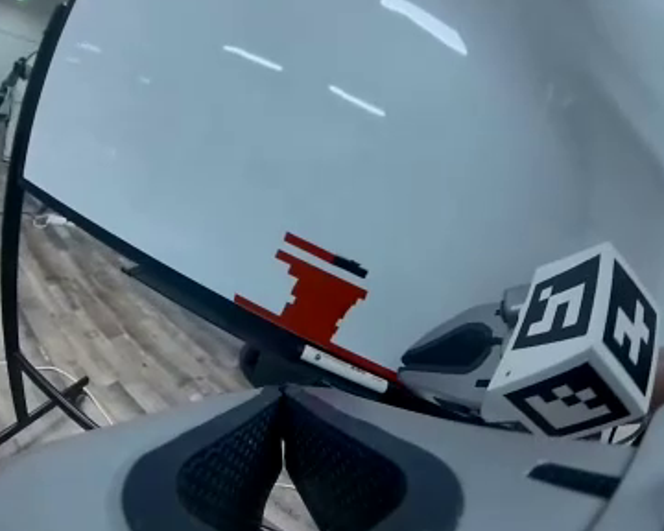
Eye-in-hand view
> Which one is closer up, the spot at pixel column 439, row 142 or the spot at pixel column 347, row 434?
The spot at pixel column 347, row 434
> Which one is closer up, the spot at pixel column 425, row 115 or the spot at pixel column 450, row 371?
The spot at pixel column 450, row 371
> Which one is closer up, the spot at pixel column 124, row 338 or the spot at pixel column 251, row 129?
The spot at pixel column 251, row 129
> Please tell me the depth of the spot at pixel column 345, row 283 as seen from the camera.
301mm
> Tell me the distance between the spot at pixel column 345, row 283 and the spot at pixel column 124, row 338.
1348mm
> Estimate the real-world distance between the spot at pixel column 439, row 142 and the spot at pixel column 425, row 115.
31mm
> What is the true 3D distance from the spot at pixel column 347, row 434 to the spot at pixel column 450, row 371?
173mm
